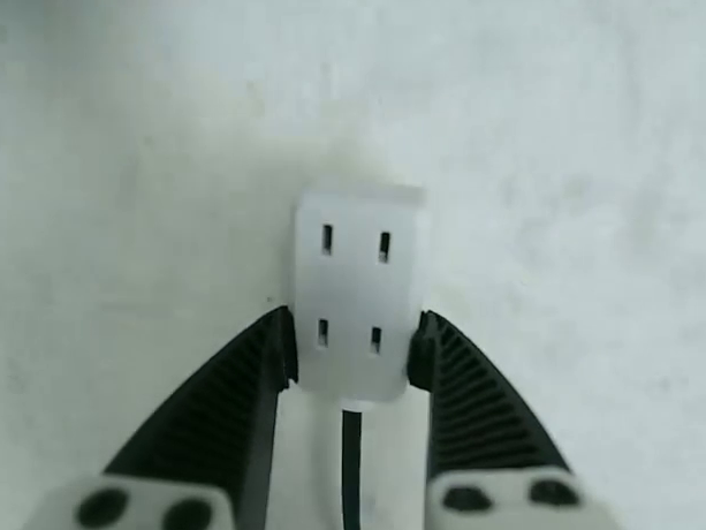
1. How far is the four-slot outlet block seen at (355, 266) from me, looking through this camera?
approx. 4.8 inches
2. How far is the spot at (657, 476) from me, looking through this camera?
approx. 6.4 inches
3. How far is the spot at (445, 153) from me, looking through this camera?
approx. 5.8 inches
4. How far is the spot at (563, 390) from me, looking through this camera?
approx. 6.3 inches
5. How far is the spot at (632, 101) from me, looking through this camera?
approx. 5.2 inches
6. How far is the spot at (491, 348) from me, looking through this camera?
approx. 6.4 inches
